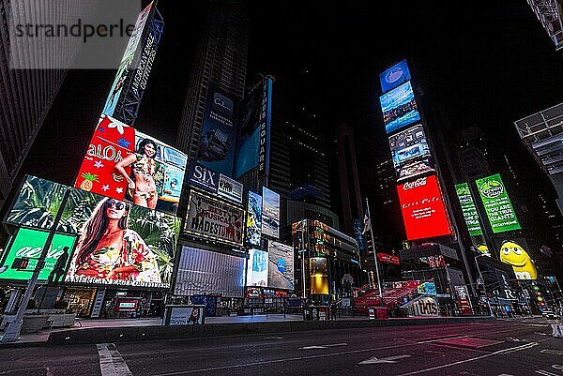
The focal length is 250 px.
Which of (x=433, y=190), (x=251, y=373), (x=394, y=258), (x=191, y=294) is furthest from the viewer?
(x=394, y=258)

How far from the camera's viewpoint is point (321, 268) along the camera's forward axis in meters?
63.6

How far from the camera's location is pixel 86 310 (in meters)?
24.3

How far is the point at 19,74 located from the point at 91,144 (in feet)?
26.4

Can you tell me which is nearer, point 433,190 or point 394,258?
point 433,190

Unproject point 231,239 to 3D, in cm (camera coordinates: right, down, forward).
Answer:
(-744, 764, 3681)

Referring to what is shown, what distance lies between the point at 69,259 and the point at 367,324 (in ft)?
84.5

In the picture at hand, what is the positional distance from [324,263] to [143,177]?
48.5m

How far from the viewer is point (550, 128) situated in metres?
18.3

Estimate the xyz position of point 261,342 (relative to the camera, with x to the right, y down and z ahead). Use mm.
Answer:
(-799, 6133, 9844)

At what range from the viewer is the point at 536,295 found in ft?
237

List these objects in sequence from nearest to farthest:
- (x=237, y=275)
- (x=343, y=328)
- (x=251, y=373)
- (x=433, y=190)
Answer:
(x=251, y=373) → (x=343, y=328) → (x=237, y=275) → (x=433, y=190)

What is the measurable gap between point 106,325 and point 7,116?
22696 millimetres

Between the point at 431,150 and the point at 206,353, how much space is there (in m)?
66.1

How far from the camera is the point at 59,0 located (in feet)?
90.0

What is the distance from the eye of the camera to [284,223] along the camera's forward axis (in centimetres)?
7575

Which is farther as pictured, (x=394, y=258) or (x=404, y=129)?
(x=394, y=258)

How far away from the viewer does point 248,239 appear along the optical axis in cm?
4047

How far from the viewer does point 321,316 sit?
1862 centimetres

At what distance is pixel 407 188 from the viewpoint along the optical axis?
171 ft

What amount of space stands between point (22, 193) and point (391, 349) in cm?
2931

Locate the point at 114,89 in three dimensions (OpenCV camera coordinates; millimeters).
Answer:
(-21991, -13009, 32812)

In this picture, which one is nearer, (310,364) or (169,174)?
(310,364)
